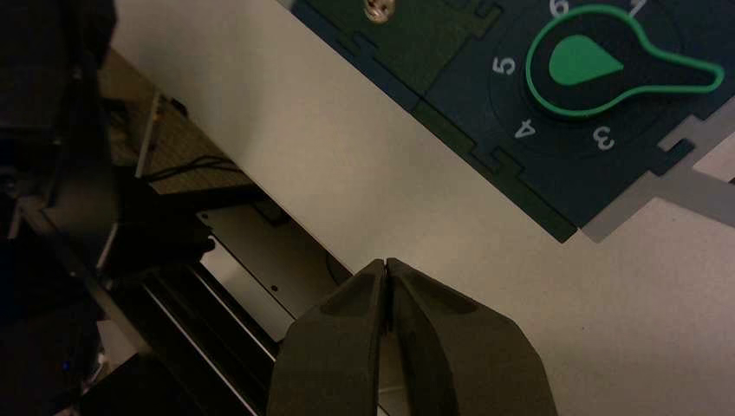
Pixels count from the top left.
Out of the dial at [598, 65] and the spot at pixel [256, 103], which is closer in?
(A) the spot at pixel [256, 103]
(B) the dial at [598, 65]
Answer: B
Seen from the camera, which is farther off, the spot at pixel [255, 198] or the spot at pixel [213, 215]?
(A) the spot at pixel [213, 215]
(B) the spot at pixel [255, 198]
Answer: B
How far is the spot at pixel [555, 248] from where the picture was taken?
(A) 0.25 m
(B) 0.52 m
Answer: A
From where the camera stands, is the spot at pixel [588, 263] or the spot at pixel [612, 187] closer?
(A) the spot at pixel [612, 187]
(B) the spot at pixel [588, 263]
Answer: A
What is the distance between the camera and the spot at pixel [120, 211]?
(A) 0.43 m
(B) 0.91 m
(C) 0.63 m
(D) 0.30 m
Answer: D
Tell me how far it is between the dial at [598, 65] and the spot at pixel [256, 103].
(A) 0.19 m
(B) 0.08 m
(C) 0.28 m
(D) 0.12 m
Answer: C
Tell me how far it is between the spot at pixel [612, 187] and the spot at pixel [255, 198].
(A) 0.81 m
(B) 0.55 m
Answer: B
